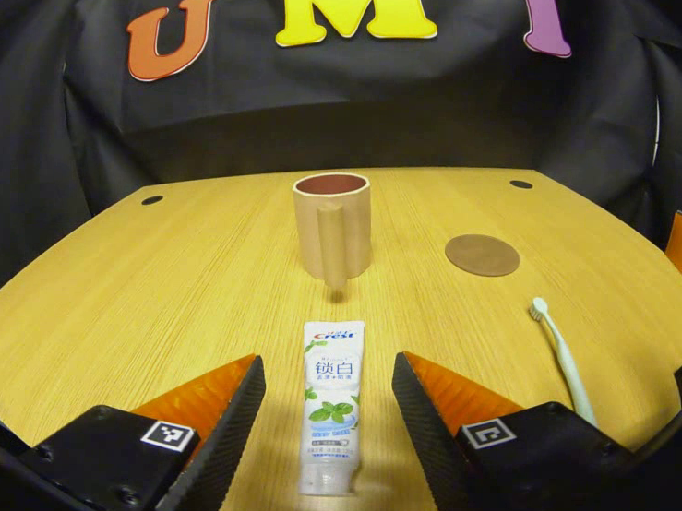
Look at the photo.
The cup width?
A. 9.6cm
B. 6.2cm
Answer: B
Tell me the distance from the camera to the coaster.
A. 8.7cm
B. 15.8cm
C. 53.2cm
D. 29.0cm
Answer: D
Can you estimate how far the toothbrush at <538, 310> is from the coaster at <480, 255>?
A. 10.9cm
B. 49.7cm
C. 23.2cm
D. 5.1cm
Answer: A
